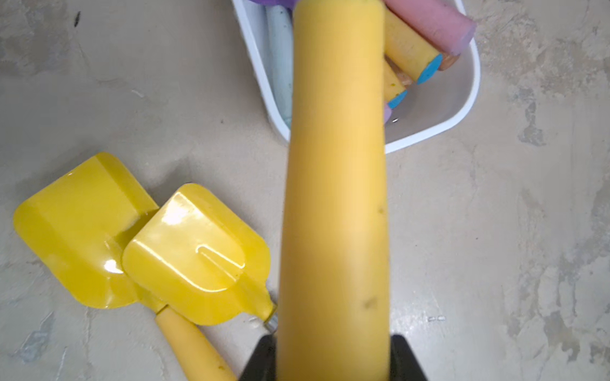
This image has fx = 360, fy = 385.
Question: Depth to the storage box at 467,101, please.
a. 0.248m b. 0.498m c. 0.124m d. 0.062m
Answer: a

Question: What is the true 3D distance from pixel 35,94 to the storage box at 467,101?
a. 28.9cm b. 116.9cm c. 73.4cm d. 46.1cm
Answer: a

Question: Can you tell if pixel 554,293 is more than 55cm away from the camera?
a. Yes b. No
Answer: b

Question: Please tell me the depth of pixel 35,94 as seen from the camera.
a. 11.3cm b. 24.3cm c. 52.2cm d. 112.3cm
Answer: b

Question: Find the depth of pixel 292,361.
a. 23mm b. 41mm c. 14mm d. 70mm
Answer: d

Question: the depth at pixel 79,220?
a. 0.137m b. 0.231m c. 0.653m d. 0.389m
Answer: b

